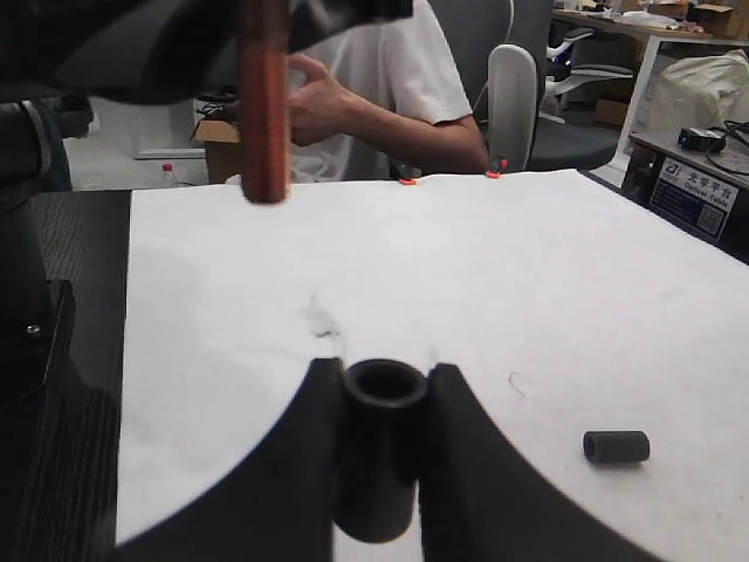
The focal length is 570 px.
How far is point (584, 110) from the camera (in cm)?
330.3
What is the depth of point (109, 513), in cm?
28.7
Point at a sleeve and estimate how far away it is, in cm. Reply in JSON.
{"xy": [614, 445], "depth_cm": 33.4}
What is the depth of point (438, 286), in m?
0.505
